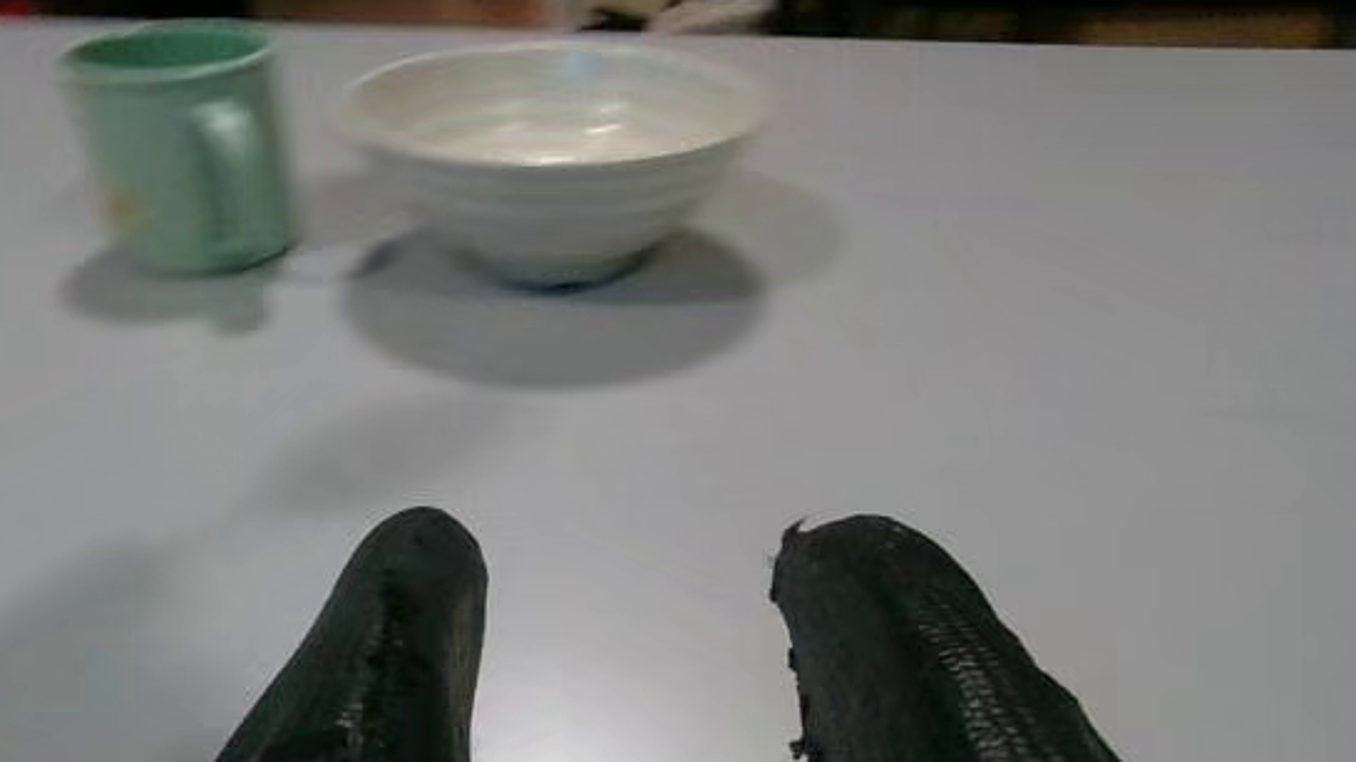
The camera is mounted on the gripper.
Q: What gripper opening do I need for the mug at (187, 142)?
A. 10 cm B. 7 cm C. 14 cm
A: B
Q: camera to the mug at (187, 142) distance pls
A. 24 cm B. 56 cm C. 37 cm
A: C
